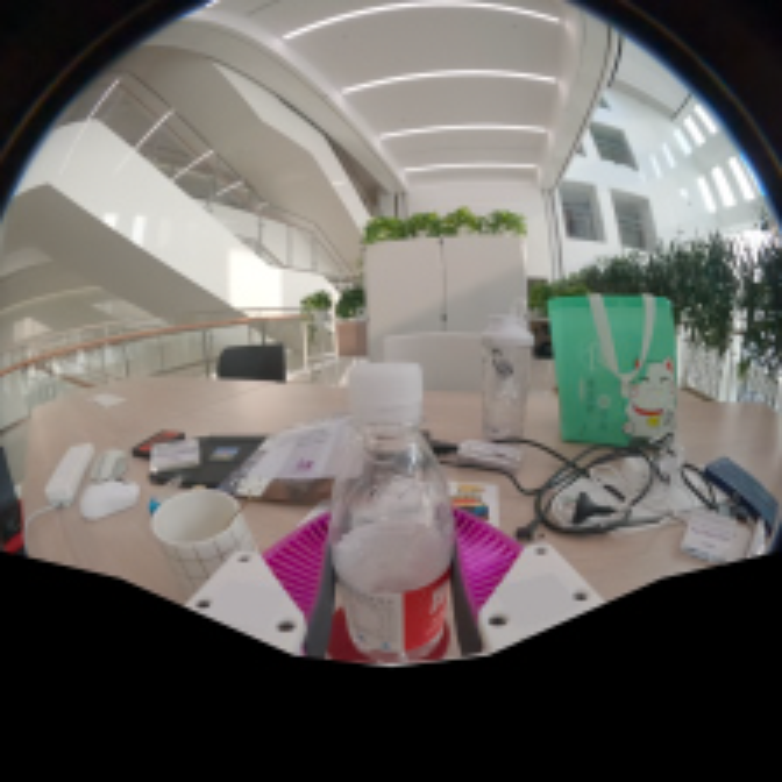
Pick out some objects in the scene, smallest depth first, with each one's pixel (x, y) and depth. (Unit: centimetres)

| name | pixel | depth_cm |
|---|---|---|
| white grid-patterned cup | [197, 532] | 20.8 |
| green tote bag | [616, 357] | 38.1 |
| black chair | [239, 361] | 148.3 |
| green potted plant | [497, 221] | 240.3 |
| green potted plant | [539, 298] | 242.2 |
| green potted plant | [459, 221] | 250.7 |
| green potted plant | [420, 225] | 262.9 |
| green potted plant | [392, 228] | 268.8 |
| green potted plant | [315, 305] | 313.8 |
| green potted plant | [350, 312] | 317.3 |

